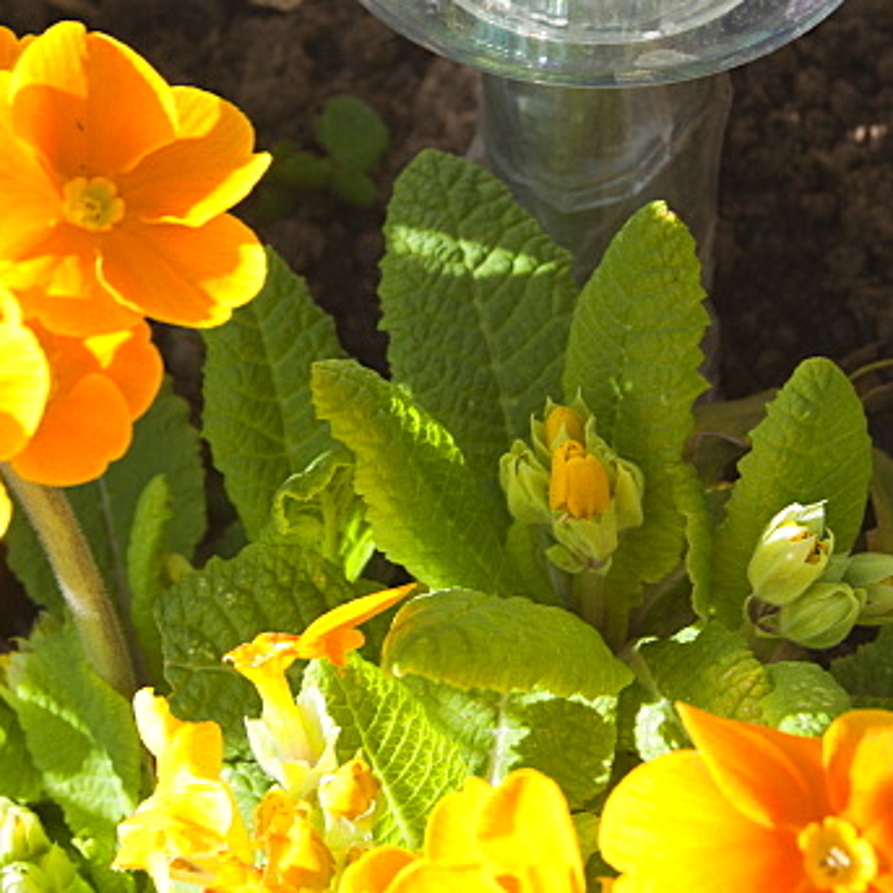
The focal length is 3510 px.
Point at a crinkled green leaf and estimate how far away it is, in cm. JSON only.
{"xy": [644, 389], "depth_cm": 46.4}
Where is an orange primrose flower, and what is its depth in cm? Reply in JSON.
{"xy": [829, 889], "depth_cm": 35.7}
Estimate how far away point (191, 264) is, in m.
0.388
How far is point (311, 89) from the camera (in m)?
0.636
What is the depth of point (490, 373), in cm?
49.2
